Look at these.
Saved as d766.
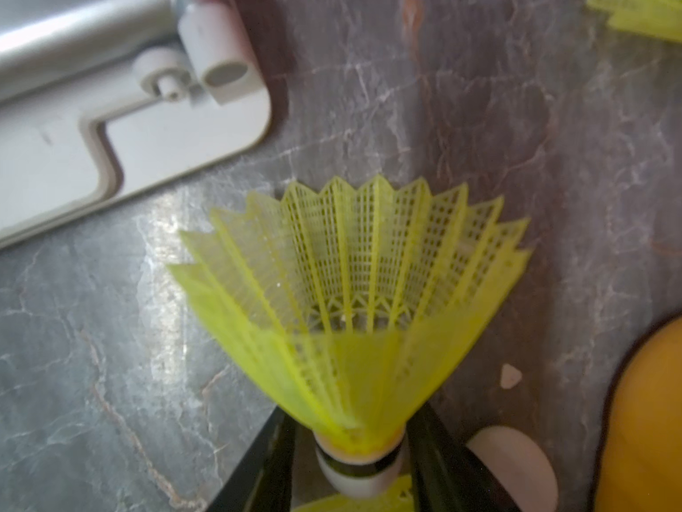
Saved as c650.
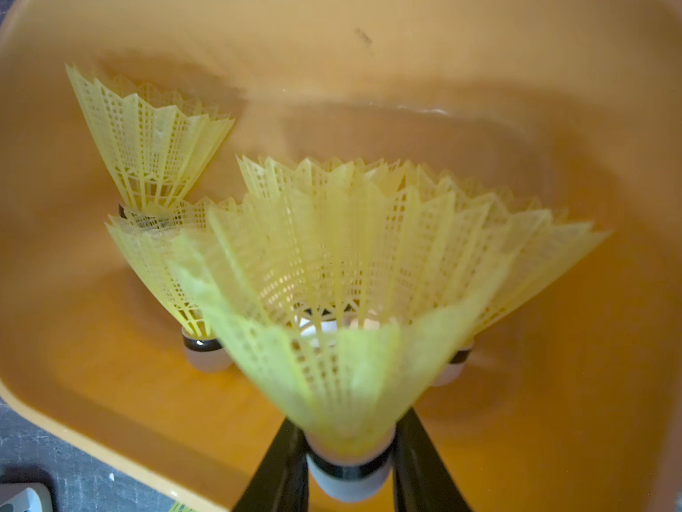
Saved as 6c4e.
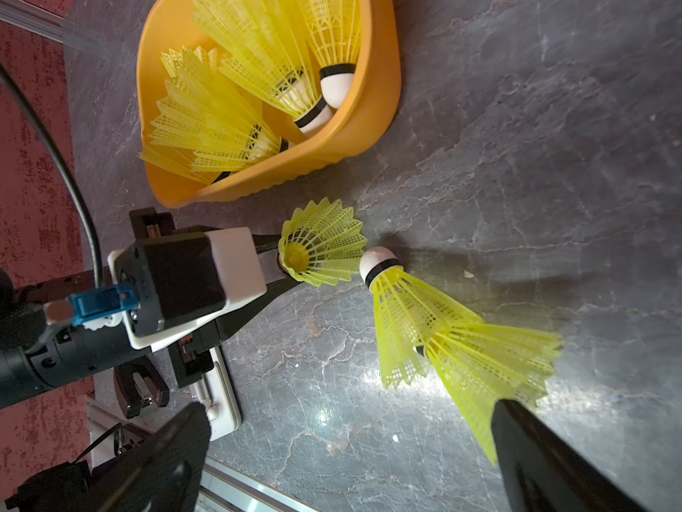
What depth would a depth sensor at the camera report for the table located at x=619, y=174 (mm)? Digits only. 140
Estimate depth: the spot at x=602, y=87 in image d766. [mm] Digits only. 93
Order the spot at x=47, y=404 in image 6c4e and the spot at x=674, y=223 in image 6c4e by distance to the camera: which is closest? spot at x=674, y=223 in image 6c4e
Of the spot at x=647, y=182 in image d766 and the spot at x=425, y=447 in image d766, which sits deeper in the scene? spot at x=647, y=182 in image d766
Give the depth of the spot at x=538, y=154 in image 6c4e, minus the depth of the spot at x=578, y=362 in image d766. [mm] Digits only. 51
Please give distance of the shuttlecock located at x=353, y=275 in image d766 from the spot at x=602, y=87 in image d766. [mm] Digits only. 99
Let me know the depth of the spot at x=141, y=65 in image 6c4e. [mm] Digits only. 279
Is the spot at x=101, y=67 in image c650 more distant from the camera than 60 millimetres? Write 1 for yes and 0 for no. 1
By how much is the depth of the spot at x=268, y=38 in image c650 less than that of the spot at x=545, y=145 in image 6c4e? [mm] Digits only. 37
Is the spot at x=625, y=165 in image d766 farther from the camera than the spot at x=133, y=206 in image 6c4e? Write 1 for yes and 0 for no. 0
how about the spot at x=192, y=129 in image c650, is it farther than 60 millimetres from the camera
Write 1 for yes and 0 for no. 1
